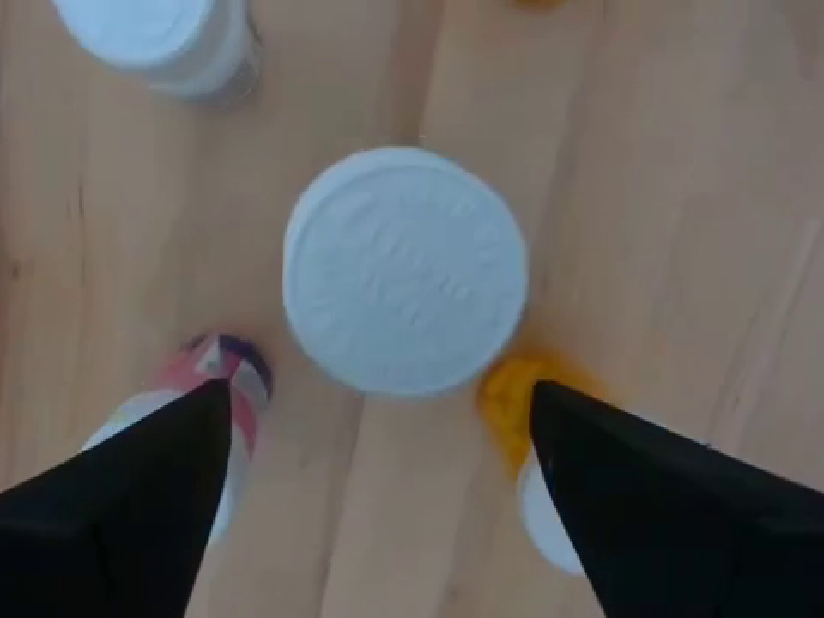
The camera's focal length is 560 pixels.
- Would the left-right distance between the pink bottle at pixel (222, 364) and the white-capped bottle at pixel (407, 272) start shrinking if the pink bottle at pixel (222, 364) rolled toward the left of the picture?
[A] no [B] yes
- A
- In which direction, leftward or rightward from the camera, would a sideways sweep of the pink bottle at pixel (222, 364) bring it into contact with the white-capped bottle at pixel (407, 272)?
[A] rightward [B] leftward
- A
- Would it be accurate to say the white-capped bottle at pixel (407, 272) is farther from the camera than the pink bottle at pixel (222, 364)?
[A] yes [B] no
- B
